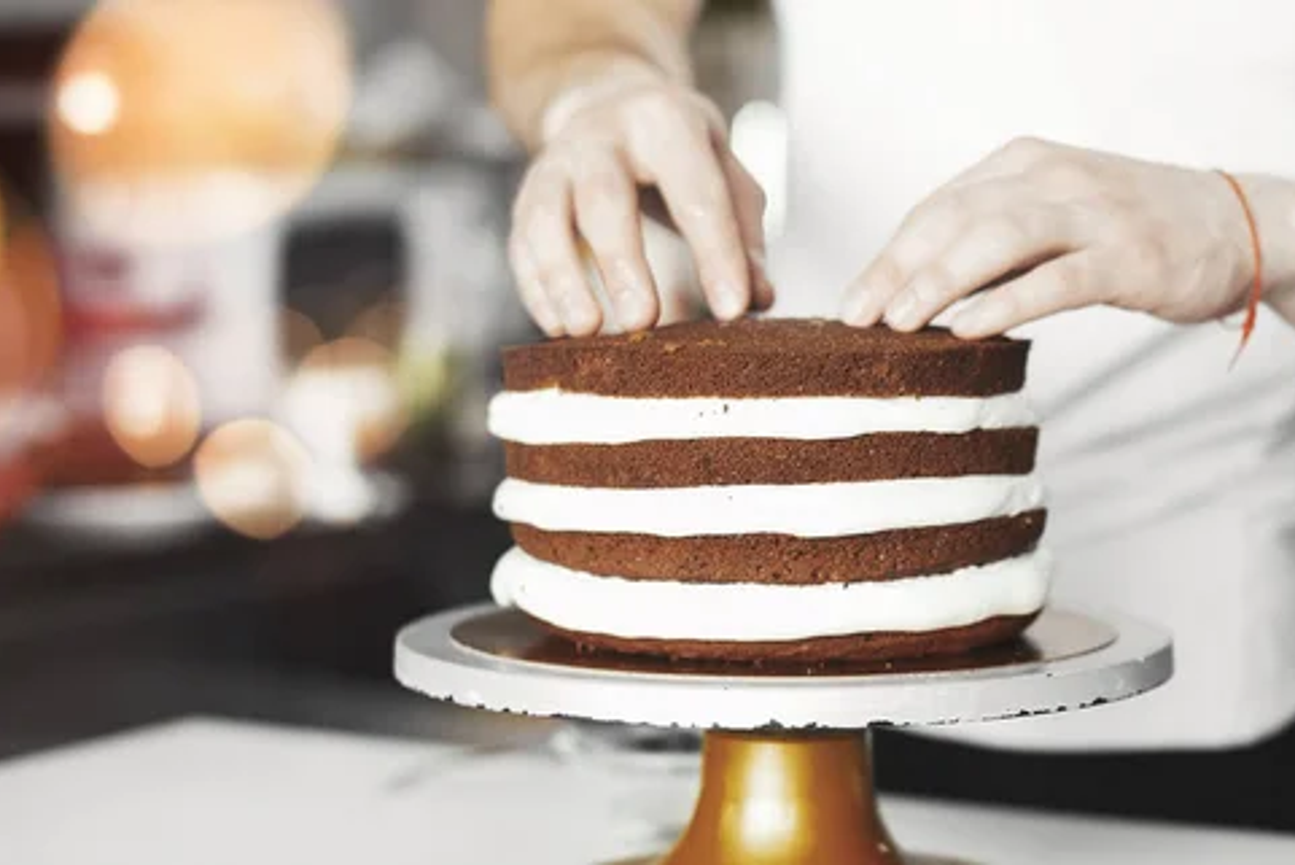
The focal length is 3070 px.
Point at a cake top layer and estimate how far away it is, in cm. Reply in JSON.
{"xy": [774, 362], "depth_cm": 111.2}
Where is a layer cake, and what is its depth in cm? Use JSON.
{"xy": [771, 491], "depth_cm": 110.9}
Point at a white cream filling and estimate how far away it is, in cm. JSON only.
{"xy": [768, 602], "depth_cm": 110.2}
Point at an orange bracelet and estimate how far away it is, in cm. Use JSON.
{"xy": [1255, 265], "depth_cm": 116.3}
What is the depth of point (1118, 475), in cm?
147.7
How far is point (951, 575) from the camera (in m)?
1.130
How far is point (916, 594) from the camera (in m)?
1.115
